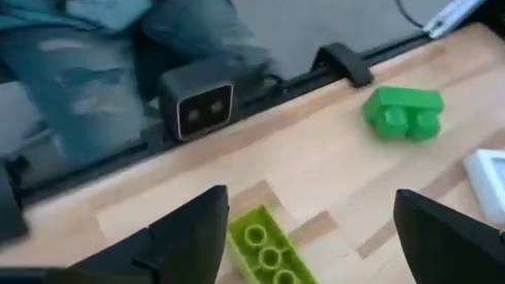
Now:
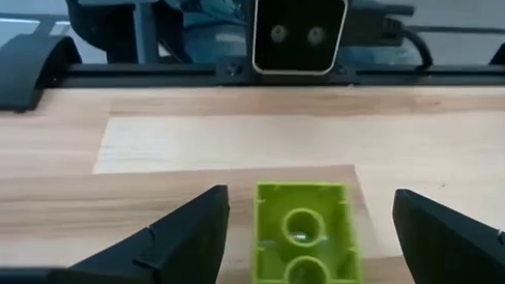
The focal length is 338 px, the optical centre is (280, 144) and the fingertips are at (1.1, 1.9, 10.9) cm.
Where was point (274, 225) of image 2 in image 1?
[246, 240]
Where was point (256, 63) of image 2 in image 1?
[181, 135]
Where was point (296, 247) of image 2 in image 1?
[257, 246]
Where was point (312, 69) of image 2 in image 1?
[216, 123]
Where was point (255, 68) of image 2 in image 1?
[180, 138]
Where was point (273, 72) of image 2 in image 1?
[192, 135]
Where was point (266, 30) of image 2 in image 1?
[185, 116]
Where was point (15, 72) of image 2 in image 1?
out of view
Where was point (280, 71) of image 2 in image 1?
[196, 132]
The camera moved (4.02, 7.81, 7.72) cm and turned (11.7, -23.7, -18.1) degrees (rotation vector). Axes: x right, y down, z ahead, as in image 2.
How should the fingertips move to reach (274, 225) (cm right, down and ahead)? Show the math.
In image 1: (246, 240)
Lens distortion: small
Without the rotation = (246, 240) rotated by (-11.7, 23.7, 18.1) degrees = (346, 330)
Shift in y = 330 − 225 = 105 px
Pixels from centre = 330 − 144 = 186 px
Depth = (focal length × move down − pixels from centre × move ahead) / shift = (338 × 7.81 − 186 × 7.72) / 105 = (2639.78 − 1435.92) / 105 = 1203.86 / 105 = 11.5 cm
Right of the camera = (x − centre x) × depth / focal length = (274 − 280) × 11.5 / 338 = -0.2 cm
Down from the camera = (y − centre y) × depth / focal length = (225 − 144) × 11.5 / 338 = 2.8 cm
Offset = (right, down, depth) − fingertips = (-0.2, 2.8, 11.5) − (1.1, 1.9, 10.9) = (-1.3, 0.9, 0.6) cm
Between the fingers? maybe
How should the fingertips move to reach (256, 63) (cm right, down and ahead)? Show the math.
In image 1: (181, 135)
Lens distortion: small
Without the rotation = (181, 135) rotated by (-11.7, 23.7, 18.1) degrees = (318, 196)
Shift in y = 196 − 63 = 133 px
Pixels from centre = 196 − 144 = 52 px
Depth = (focal length × move down − pixels from centre × move ahead) / shift = (338 × 7.81 − 52 × 7.72) / 133 = (2639.78 − 401.44) / 133 = 2238.34 / 133 = 16.8 cm
Right of the camera = (x − centre x) × depth / focal length = (256 − 280) × 16.8 / 338 = -1.2 cm
Down from the camera = (y − centre y) × depth / focal length = (63 − 144) × 16.8 / 338 = -4.0 cm
Offset = (right, down, depth) − fingertips = (-1.2, -4.0, 16.8) − (1.1, 1.9, 10.9) = (-2.3, -5.9, 5.9) cm
Between the fingers? no
